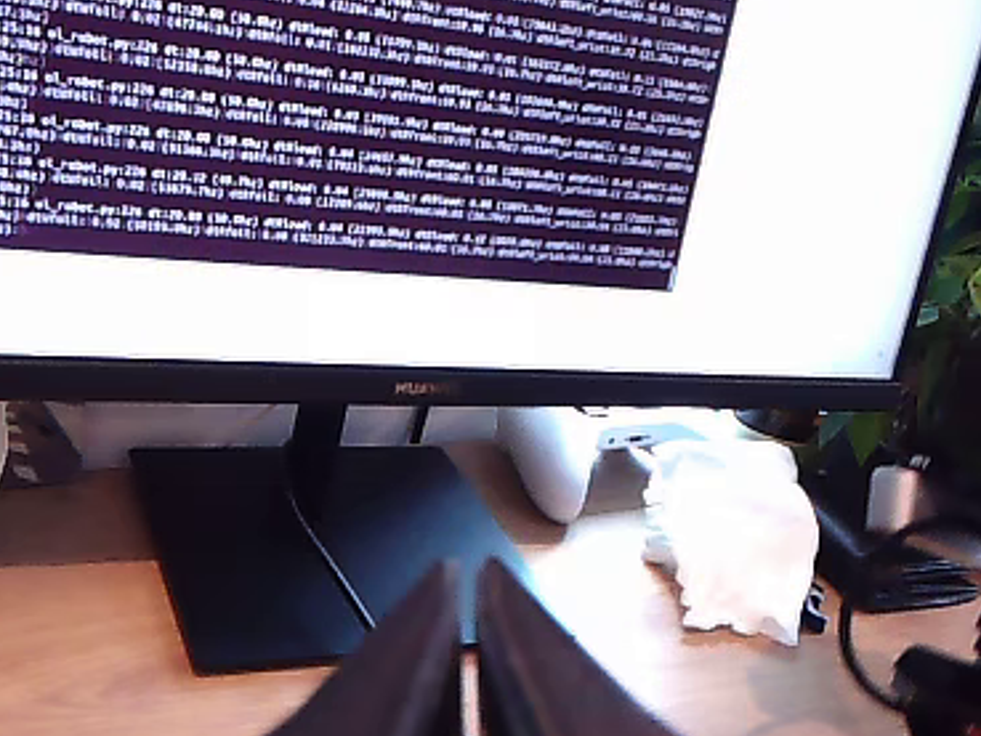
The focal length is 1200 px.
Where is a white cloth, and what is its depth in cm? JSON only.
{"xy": [729, 516], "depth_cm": 64.9}
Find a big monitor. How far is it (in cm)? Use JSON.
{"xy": [261, 41], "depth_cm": 45.9}
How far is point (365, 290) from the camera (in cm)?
50.9
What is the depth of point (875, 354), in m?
0.63
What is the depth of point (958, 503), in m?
0.45
